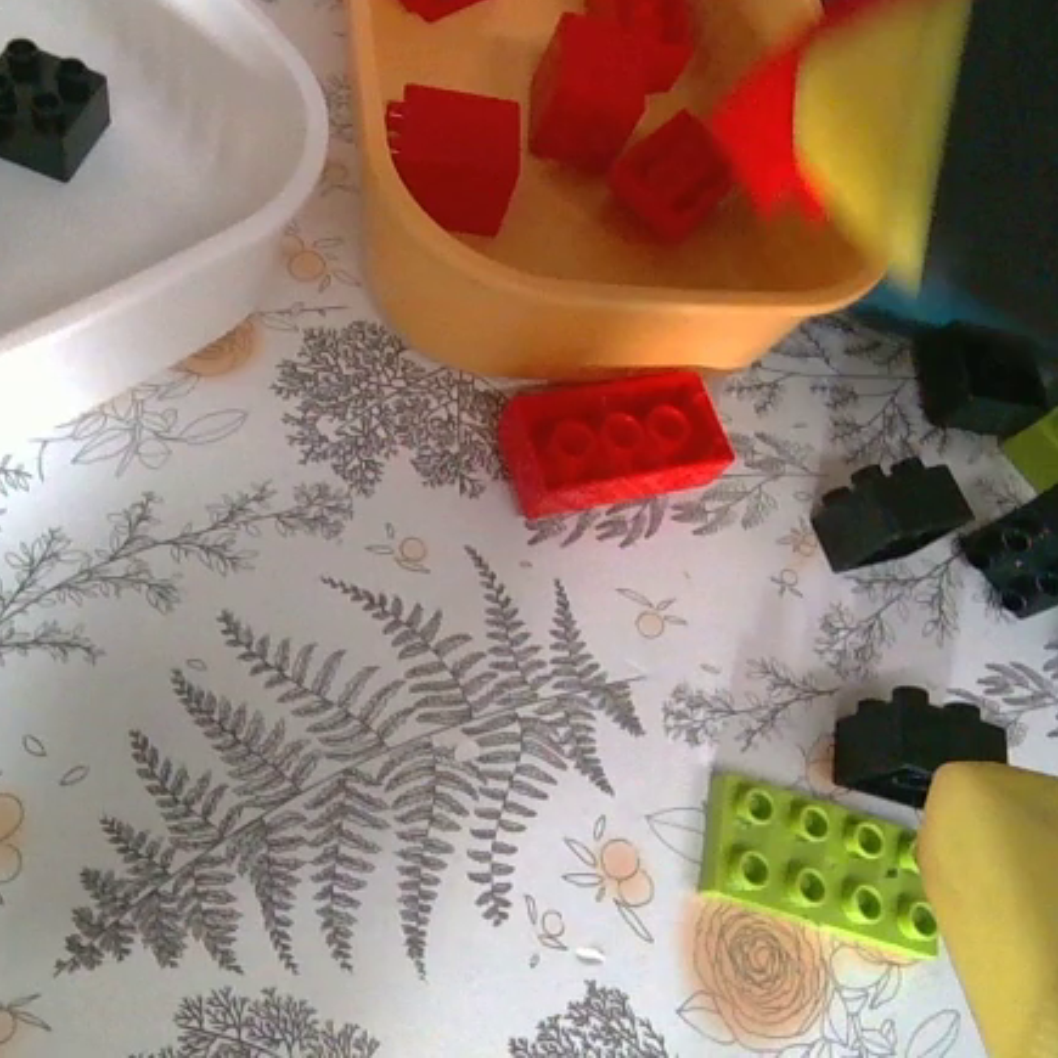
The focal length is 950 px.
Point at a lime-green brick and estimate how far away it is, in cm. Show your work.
Pixel: (786, 852)
Endpoints: (806, 920), (842, 809)
Span in pixels = √((842 - 806)² + (920 - 809)²) = 117 px
True span ≈ 3.1 cm
Depth = focal length · true span / span in pixels = 950 · 3.1 / 117 = 25.2 cm
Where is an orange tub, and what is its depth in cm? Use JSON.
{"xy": [570, 293], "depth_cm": 24.1}
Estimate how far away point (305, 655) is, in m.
0.253
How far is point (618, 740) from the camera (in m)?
0.261
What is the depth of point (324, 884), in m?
0.230
